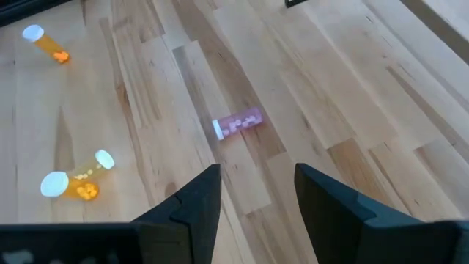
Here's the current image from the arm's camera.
If the aim is to nudge the pink bottle located at (229,125) so it ends up nearer the yellow bottle located at (34,35), should the gripper contact the pink bottle located at (229,125) on its right or left side from the camera's perspective?
(A) left (B) right
B
If a visual-servo error is the pink bottle located at (229,125)'s pixel position minus the yellow bottle located at (34,35)'s, does the x part of that error point left or right?
(A) right (B) left
A
